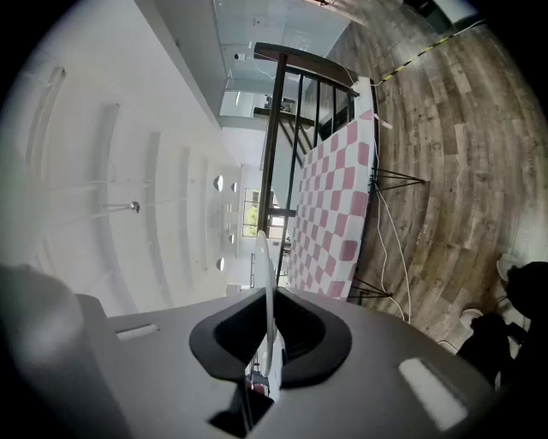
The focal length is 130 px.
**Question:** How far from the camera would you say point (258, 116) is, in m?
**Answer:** Somewhere near 2.065 metres.

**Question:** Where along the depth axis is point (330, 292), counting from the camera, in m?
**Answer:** The camera is 0.470 metres from point (330, 292).

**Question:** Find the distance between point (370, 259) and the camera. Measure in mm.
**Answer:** 1031 millimetres, roughly.

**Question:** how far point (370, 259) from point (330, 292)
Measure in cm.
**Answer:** Roughly 87.8 centimetres in a straight line.

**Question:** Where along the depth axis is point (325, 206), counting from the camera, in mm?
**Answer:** That's 583 millimetres.

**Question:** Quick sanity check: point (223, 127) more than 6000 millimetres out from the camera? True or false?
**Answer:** False.

